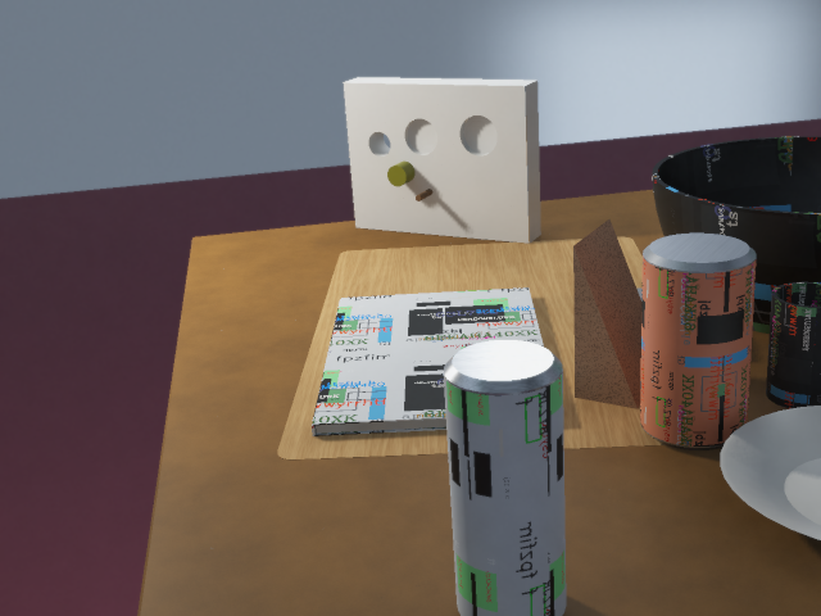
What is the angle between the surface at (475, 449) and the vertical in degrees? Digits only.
0
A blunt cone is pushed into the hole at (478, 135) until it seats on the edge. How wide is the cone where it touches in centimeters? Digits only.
4.1
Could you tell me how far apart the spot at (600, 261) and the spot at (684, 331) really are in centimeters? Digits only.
11.1
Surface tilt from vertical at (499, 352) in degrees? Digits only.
90
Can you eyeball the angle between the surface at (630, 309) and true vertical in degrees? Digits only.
22
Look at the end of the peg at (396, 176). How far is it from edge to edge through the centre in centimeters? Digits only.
2.2
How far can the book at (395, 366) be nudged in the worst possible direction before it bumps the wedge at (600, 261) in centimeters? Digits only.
1.4
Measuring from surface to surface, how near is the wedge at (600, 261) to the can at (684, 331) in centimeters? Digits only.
1.1
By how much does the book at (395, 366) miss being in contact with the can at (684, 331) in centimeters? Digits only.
5.1
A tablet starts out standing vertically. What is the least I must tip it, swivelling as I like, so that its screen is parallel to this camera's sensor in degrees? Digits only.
21
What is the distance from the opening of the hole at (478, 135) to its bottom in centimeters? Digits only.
1.0
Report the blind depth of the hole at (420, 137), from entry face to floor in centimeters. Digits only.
0.7
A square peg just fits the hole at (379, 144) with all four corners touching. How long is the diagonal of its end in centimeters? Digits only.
2.6
